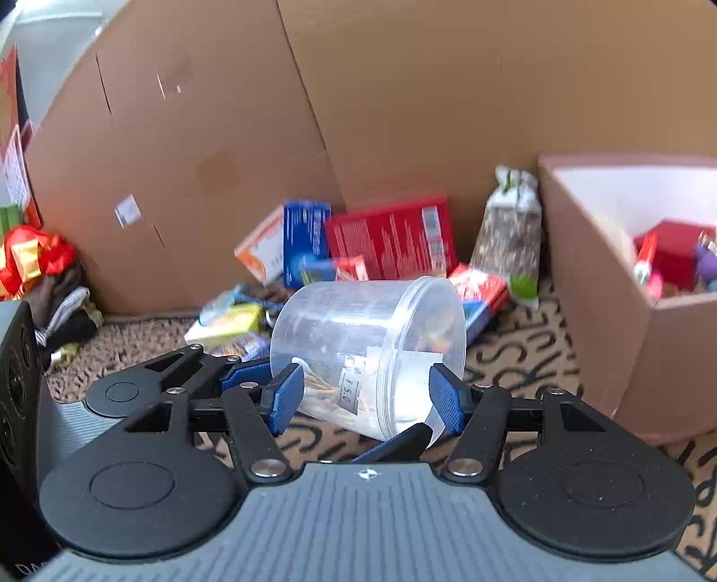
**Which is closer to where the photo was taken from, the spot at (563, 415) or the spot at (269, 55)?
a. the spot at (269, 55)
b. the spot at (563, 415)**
b

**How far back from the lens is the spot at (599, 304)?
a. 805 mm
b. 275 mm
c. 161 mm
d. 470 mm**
c

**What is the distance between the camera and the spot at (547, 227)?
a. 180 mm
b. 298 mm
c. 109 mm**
b

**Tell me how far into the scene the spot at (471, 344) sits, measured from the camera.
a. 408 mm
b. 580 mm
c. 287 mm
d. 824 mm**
c

